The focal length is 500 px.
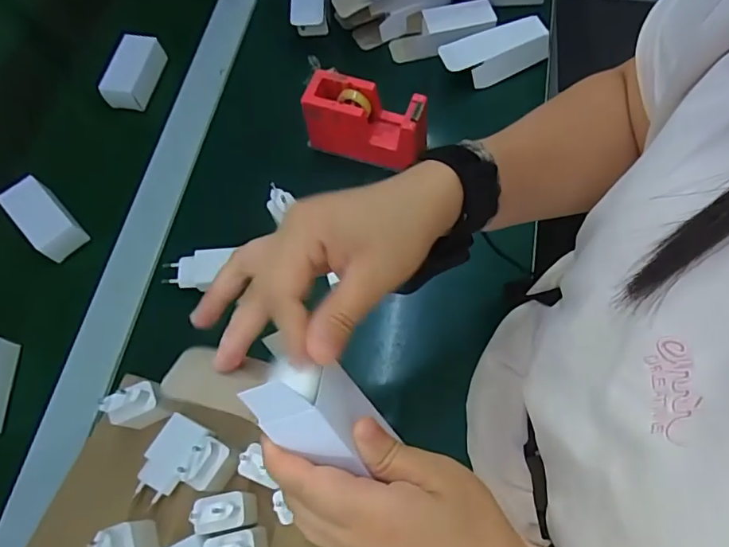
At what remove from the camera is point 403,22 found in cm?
65.0

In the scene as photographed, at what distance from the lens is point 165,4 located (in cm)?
82.5

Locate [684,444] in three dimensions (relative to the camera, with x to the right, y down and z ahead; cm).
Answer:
(11.2, 6.0, 16.0)

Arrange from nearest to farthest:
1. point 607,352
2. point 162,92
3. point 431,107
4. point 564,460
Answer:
point 607,352
point 564,460
point 431,107
point 162,92

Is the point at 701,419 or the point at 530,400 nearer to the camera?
the point at 701,419

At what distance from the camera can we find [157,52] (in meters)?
0.675

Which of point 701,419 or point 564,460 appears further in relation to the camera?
point 564,460

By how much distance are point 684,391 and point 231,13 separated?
73.7 cm

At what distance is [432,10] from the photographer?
2.089ft

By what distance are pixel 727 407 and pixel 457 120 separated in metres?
0.533

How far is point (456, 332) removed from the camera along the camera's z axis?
59.5 centimetres

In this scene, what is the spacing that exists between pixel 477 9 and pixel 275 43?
0.846ft

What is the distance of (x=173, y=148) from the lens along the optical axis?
2.380 ft

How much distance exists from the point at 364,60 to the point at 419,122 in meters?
0.202

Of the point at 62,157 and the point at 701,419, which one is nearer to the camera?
the point at 701,419

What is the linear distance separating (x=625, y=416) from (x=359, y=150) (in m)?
0.444

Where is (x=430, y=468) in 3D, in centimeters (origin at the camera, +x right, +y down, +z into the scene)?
(3.2, 9.4, 23.1)

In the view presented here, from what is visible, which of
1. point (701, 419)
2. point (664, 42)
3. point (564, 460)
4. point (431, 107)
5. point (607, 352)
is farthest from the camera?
point (431, 107)

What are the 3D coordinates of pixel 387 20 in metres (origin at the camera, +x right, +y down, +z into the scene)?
(0.032, -0.318, 0.644)

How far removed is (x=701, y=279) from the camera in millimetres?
169

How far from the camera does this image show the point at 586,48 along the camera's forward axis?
739 millimetres

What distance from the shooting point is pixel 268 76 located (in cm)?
65.2

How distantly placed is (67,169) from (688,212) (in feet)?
2.444
